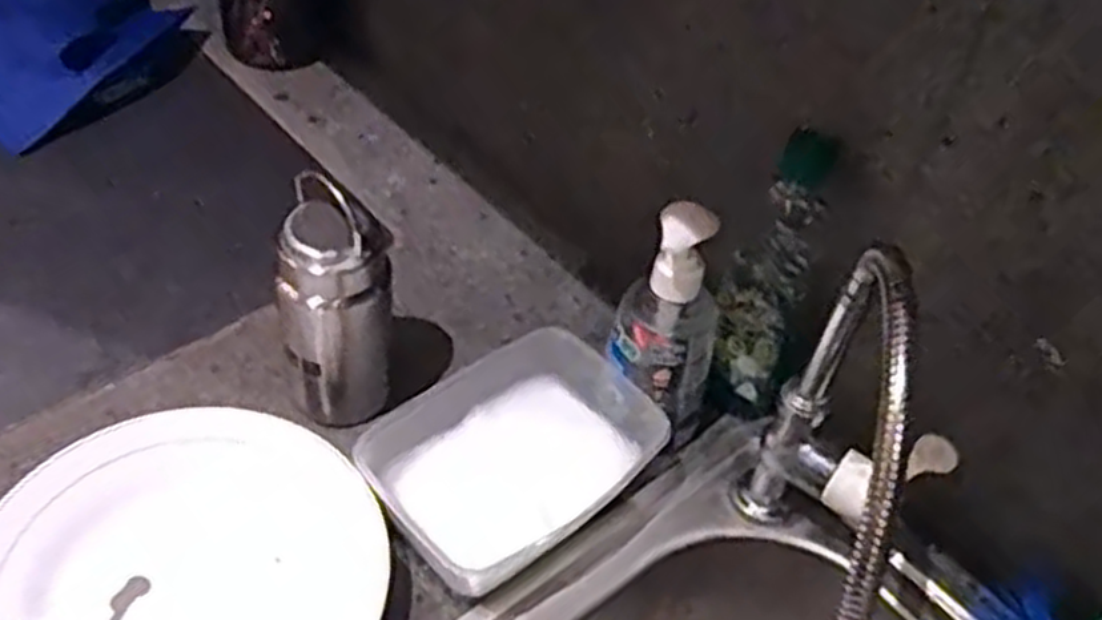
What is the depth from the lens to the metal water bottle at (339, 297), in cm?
64.5
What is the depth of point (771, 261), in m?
0.638
